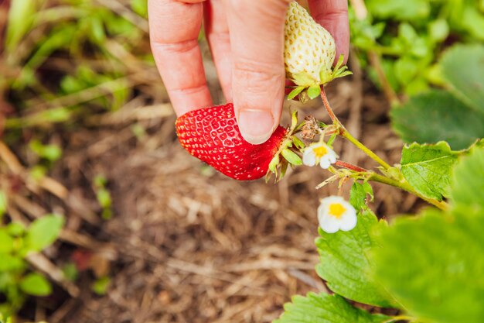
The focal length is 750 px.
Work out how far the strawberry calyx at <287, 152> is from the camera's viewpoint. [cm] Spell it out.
twenty-nine centimetres
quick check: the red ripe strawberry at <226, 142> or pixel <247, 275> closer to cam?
the red ripe strawberry at <226, 142>
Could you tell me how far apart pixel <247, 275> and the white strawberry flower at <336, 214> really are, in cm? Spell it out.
thirteen centimetres
